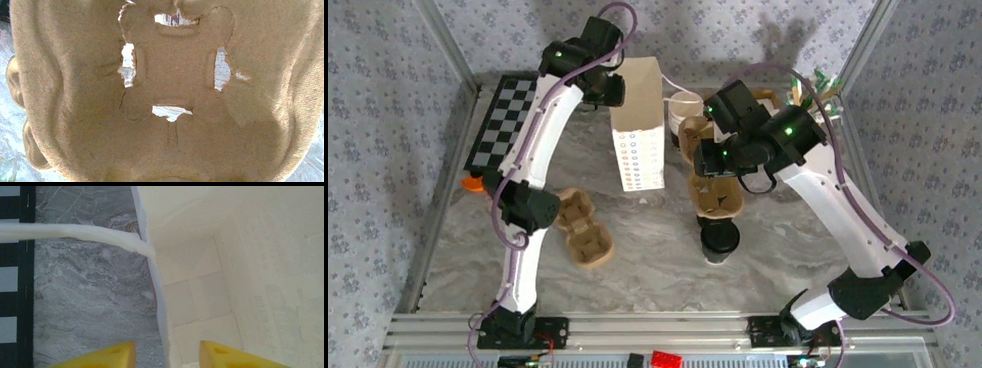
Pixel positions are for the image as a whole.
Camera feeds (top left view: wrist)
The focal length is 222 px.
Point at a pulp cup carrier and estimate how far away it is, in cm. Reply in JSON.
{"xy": [168, 77], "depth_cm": 11.2}
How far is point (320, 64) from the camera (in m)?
0.070
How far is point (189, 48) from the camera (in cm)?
10.7
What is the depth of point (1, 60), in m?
0.480
